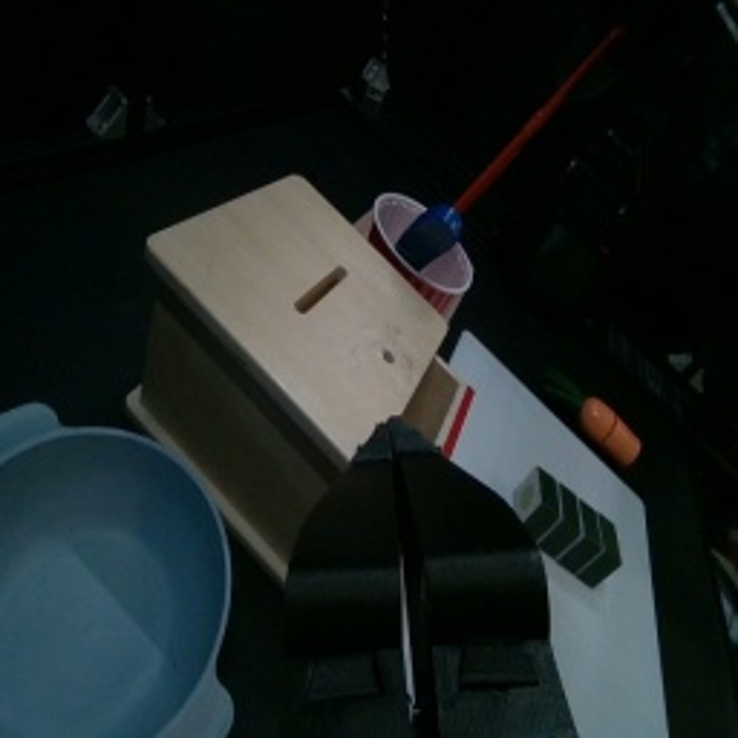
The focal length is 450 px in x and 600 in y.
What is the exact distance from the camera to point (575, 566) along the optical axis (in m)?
0.398

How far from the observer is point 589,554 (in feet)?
1.271

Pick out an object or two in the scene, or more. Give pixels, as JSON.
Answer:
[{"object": "wooden box", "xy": [292, 321]}]

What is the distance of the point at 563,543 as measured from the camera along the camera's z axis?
389mm

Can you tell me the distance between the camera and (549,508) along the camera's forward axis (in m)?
0.380

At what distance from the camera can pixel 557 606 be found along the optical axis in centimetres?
37.8

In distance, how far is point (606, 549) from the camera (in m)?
0.383
